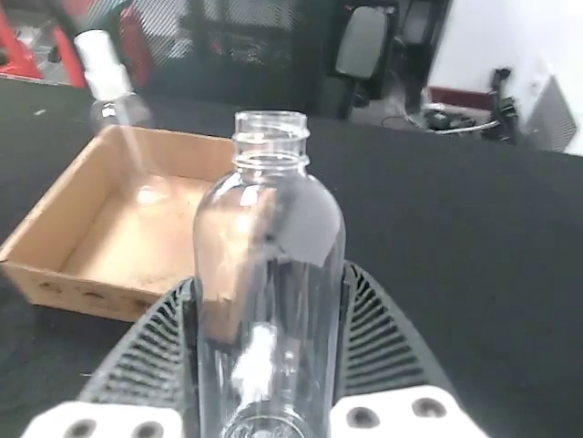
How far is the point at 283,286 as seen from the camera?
0.105m

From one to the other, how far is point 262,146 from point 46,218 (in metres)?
0.249

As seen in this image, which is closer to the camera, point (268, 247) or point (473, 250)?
point (268, 247)

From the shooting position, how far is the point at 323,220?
107 mm

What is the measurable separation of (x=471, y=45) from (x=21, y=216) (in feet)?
4.240

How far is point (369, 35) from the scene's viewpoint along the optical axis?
657 millimetres

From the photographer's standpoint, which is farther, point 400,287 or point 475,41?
point 475,41

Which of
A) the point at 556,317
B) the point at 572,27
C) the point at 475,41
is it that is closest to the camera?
the point at 556,317

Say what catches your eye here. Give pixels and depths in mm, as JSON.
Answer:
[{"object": "dark office chair", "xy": [362, 44], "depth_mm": 653}]

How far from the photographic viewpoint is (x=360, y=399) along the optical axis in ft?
0.252

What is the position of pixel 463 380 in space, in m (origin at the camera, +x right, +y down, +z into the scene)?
(0.109, 0.103, 0.257)

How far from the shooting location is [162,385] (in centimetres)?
8.5

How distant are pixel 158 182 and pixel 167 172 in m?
0.012

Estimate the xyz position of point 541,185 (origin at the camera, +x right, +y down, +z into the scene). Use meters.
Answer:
(0.223, -0.025, 0.363)

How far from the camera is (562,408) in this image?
0.805 ft

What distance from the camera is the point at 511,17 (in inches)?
46.08

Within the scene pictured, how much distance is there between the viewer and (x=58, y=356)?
0.269 metres
